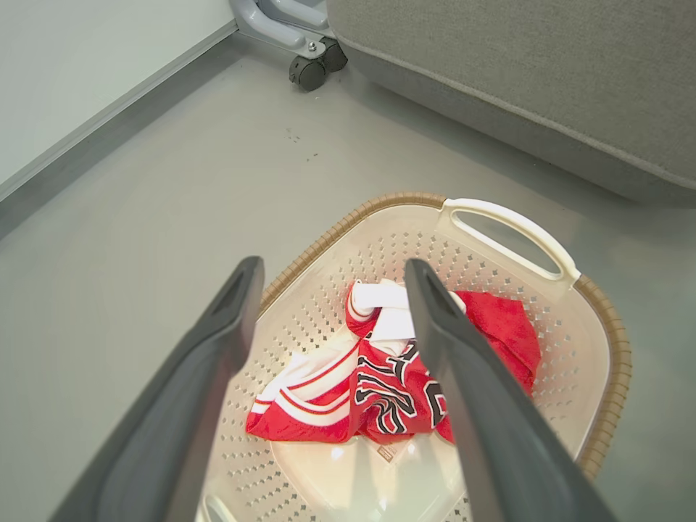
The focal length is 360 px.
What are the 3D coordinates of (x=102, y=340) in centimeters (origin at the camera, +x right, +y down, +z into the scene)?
(-31.1, 10.2, 43.1)

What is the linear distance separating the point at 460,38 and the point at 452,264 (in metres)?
0.246

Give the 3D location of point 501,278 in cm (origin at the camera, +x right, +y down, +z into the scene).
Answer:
(13.5, 1.5, 32.4)

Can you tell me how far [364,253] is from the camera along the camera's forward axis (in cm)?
34.7

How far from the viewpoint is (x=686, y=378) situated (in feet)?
1.225

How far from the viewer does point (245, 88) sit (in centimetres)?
63.7

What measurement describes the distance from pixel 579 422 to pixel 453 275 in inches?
6.11

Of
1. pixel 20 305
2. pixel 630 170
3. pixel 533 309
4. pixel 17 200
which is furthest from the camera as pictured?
pixel 17 200

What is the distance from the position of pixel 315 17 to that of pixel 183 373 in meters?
0.713

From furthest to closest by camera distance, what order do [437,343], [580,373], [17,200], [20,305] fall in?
[17,200] > [20,305] > [580,373] > [437,343]

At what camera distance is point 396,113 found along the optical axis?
0.574 m

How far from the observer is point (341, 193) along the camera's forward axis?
0.509m

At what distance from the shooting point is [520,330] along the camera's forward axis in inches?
12.42

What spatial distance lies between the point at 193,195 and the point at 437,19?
1.308 ft

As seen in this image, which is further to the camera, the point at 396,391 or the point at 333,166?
the point at 333,166

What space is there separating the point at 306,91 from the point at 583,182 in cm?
45.3

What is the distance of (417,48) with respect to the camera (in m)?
0.424

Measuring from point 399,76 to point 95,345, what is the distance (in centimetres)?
53.3

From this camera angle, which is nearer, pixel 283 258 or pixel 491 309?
pixel 491 309

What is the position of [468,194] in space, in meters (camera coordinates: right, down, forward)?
(0.164, -0.090, 0.492)

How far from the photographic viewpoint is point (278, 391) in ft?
1.102

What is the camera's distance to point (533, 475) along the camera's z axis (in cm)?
5.6

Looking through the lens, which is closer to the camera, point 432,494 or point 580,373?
point 580,373
